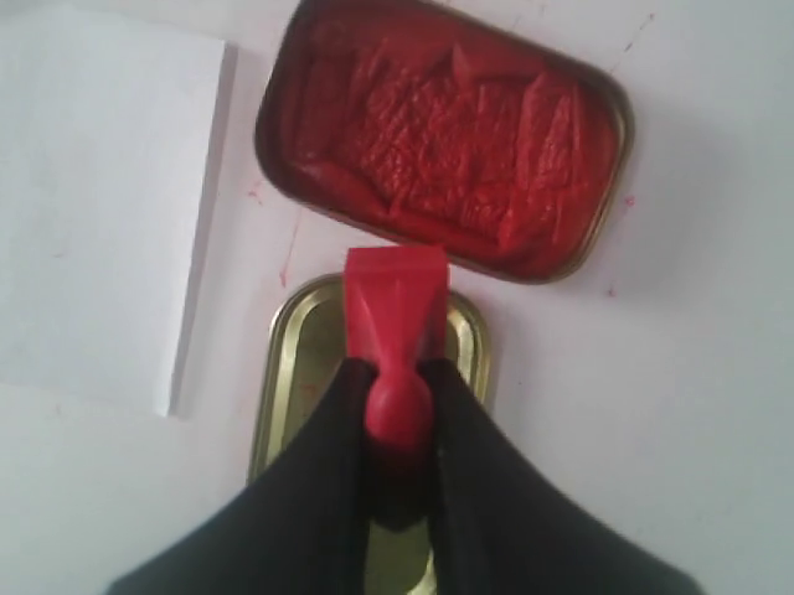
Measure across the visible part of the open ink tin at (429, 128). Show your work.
True size ≈ 13.5 cm
Edge pixels: (272, 71), (611, 194)
Size in the image = √((611 − 272)² + (194 − 71)²) = 361 px
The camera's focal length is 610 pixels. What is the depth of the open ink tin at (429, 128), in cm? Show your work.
Depth = focal length × true size / size in the image = 610 × 13.5 / 361 = 22.8 cm
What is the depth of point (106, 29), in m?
0.235
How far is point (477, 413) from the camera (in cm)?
9.5
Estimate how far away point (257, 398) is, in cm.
23.9
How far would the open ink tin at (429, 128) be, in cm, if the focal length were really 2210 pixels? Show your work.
Depth = focal length × true size / size in the image = 2210 × 13.5 / 361 = 82.6 cm
